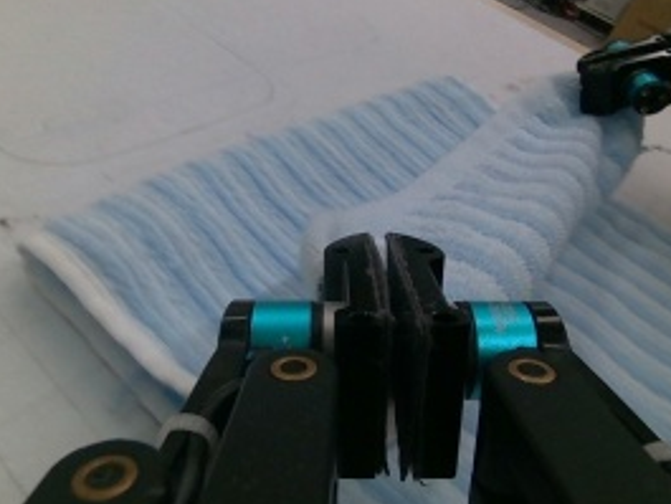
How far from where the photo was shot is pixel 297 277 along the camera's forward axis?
7.66 inches

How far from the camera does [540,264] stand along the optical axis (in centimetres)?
19.9

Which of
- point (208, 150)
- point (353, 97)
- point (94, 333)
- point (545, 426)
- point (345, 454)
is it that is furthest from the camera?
point (353, 97)

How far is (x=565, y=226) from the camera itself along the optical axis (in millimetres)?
219

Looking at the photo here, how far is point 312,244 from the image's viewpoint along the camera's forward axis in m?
0.198

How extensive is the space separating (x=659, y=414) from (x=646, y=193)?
179mm

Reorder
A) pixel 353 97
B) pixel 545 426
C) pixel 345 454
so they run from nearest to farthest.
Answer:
pixel 545 426
pixel 345 454
pixel 353 97

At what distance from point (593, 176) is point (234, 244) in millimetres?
160

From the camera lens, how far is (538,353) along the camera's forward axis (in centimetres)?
7.5

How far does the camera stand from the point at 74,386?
0.147 metres

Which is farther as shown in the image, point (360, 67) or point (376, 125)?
point (360, 67)

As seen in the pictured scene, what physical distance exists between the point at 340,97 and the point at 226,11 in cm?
10.8

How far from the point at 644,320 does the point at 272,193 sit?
0.539ft

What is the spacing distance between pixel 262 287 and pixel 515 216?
0.324ft

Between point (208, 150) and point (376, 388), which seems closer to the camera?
point (376, 388)

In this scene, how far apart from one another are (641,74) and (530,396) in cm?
24.1

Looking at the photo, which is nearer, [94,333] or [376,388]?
[376,388]

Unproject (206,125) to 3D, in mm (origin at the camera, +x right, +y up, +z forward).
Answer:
(-60, 58, 252)

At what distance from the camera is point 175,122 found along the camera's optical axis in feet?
0.813

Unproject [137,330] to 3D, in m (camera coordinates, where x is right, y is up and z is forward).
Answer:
(-0.054, -0.022, 0.150)

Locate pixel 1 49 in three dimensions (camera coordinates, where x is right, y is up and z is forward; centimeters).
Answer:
(-15.5, 9.4, 25.1)

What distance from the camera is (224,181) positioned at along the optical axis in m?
0.217

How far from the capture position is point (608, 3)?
288.9 cm
